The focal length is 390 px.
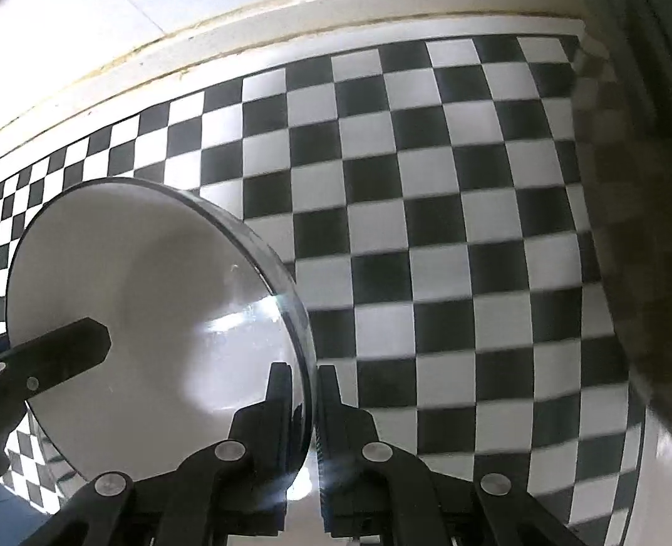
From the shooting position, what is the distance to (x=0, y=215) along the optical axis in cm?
36.9

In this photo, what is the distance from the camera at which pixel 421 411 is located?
23.0cm

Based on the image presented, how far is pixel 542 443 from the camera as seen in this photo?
20.7cm

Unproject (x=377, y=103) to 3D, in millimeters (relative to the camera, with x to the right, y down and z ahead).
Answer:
(32, -122, 258)

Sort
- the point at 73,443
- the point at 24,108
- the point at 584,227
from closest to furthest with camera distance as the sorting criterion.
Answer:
the point at 73,443 < the point at 584,227 < the point at 24,108

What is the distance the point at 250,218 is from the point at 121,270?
0.476ft

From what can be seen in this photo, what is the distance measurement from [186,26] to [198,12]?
2.0 cm

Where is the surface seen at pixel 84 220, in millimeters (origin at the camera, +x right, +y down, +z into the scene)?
(-86, -19, 111)

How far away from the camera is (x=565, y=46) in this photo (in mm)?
227

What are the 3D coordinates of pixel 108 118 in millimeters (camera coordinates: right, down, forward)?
(-234, -164, 326)

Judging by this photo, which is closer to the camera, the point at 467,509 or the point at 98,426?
the point at 467,509

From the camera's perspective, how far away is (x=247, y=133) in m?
0.281

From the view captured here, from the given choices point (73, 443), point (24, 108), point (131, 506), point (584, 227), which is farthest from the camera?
point (24, 108)

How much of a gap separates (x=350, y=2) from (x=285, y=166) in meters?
0.158

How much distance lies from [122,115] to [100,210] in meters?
0.285

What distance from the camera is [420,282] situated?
0.783ft

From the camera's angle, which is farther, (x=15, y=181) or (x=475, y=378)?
(x=15, y=181)

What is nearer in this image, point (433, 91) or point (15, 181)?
point (433, 91)

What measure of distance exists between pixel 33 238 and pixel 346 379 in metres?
0.197

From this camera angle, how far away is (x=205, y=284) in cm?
14.0

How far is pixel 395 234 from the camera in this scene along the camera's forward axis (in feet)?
0.806

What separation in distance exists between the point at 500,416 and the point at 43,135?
560mm

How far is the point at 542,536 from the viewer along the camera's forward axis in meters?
0.049
